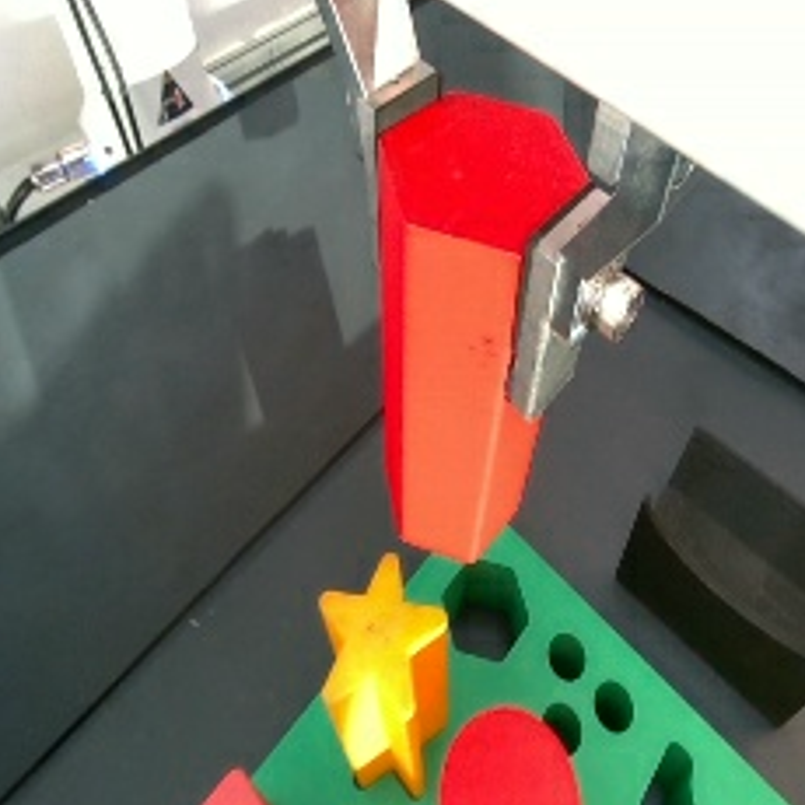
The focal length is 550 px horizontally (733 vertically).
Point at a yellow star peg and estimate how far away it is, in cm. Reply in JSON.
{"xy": [386, 694], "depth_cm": 21.4}
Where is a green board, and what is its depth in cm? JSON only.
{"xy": [642, 754], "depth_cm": 29.2}
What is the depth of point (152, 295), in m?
0.378
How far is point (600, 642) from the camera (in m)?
0.323
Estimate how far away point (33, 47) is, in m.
0.730
